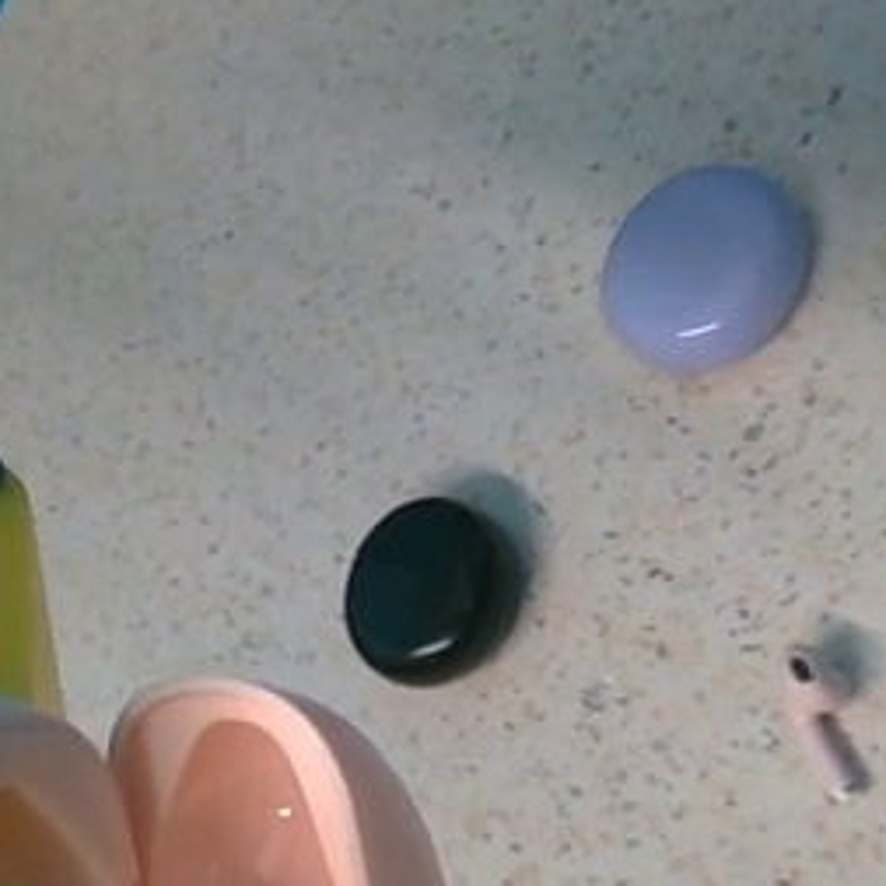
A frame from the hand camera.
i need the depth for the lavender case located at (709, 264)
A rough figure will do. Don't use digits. thirty-one centimetres
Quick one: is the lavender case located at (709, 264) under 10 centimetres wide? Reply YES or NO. YES
